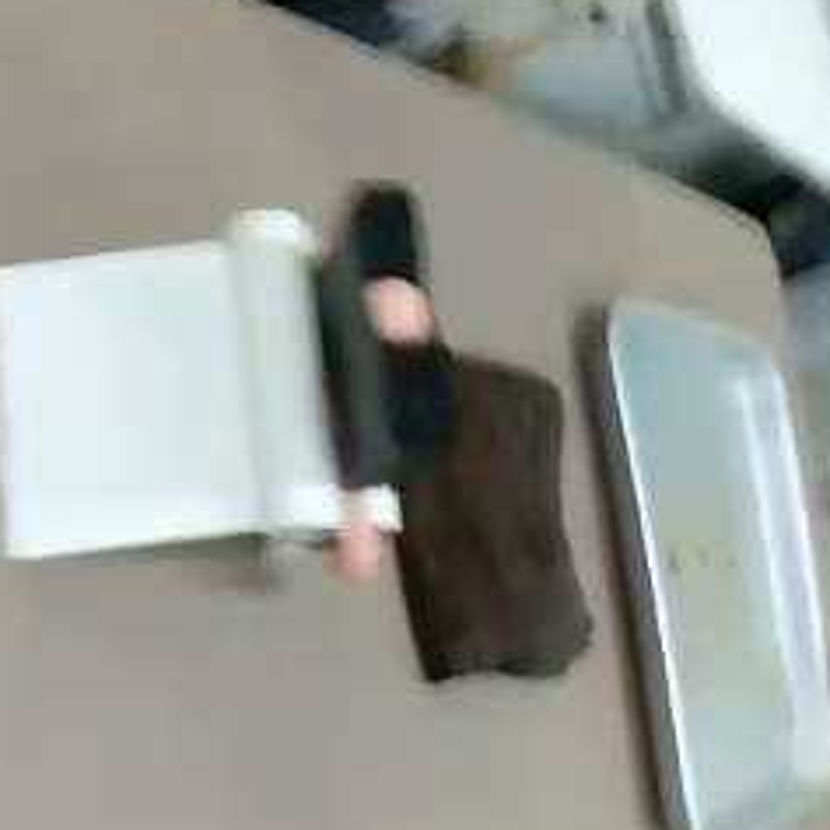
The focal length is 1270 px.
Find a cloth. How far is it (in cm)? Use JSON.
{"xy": [488, 572], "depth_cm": 61.0}
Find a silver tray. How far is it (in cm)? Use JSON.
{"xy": [691, 397], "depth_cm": 87.3}
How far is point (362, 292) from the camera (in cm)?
35.9
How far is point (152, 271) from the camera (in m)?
0.43
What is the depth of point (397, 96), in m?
0.66
